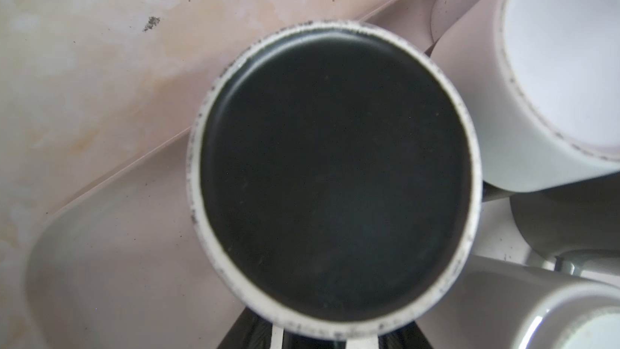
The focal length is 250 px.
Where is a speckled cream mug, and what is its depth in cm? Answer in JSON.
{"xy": [334, 158], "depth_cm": 6.8}
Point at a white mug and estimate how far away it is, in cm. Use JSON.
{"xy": [555, 58], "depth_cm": 7.7}
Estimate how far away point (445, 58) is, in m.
0.093
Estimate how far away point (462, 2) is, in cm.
16.1
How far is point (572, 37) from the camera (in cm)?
7.9
